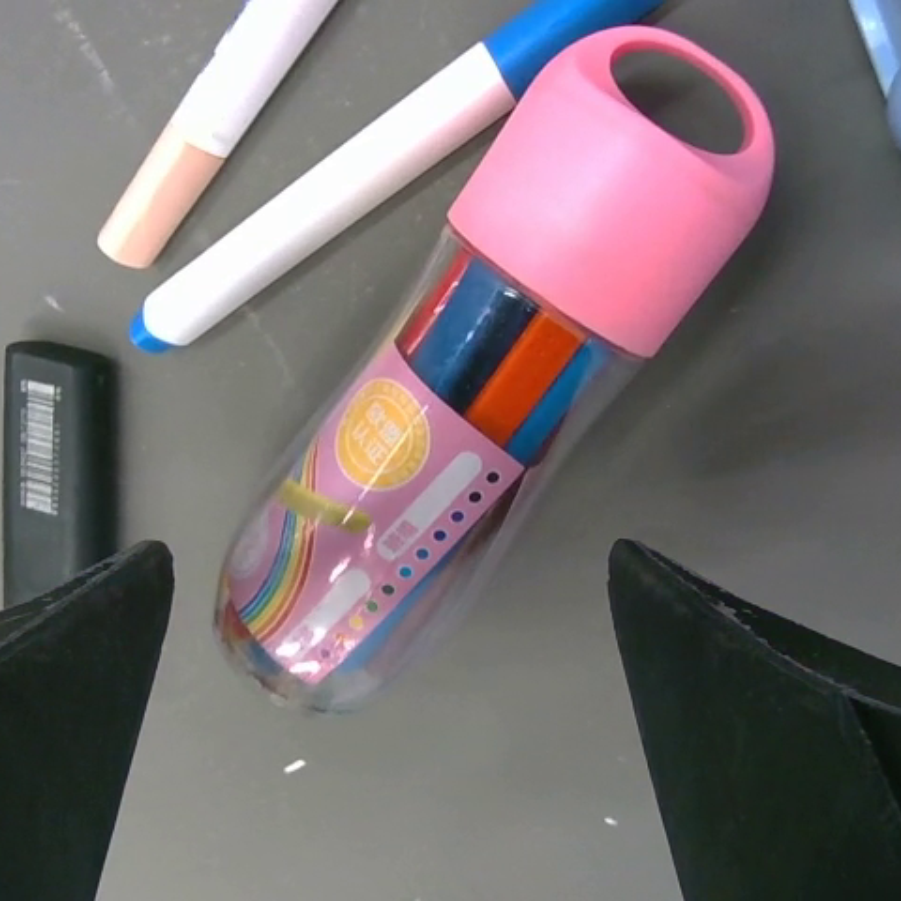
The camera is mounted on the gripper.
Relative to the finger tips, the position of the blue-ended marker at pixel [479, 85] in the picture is higher.
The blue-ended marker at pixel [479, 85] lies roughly 8.9cm from the fingertips.
